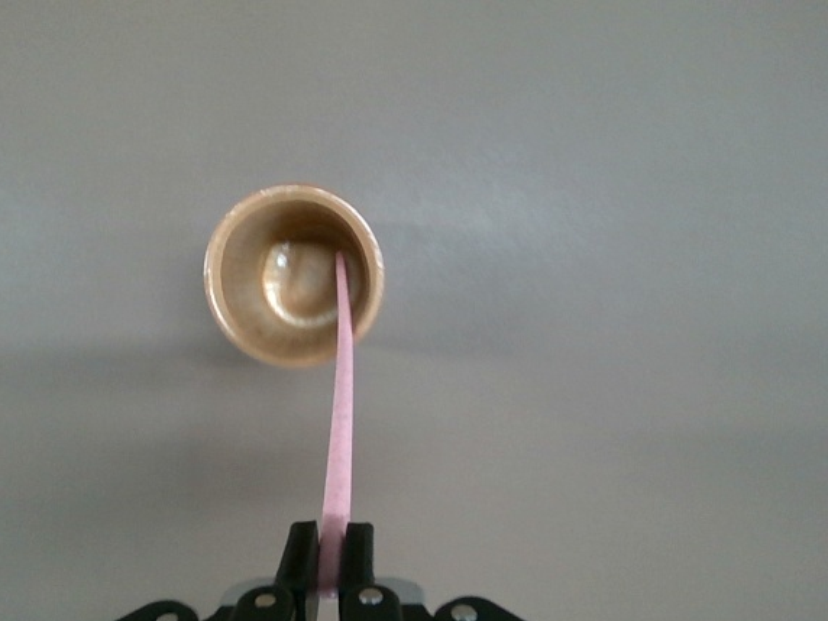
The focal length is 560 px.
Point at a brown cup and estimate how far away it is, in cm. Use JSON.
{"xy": [269, 261], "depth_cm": 32.4}
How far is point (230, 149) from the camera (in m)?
0.36
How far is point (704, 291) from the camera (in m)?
0.38
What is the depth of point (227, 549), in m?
0.39
